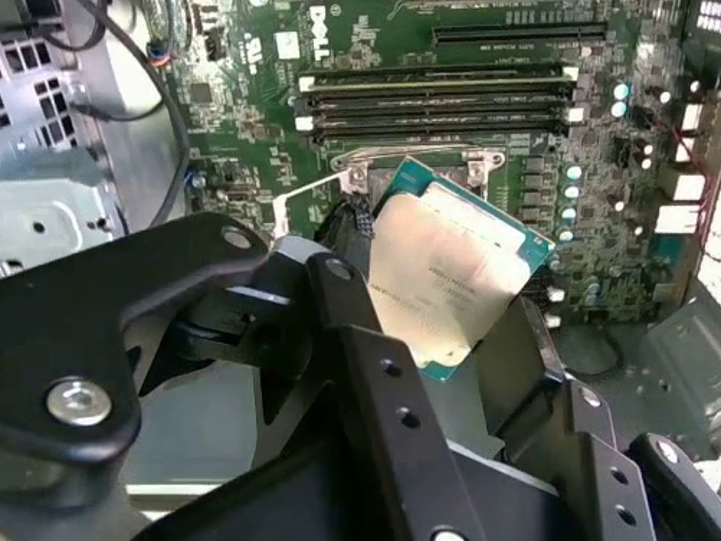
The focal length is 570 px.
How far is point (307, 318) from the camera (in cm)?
10.8
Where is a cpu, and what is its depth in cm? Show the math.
Location: (445, 272)
Opposite edges: (373, 236), (501, 313)
Span in pixels = √((501 − 373)² + (313 − 236)²) = 149 px
Real span ≈ 4.2 cm
Distance from the camera = focal length × real span ÷ span in pixels = 570 × 4.2 ÷ 149 = 16.1 cm
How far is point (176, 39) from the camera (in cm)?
30.8
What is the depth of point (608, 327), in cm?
39.4
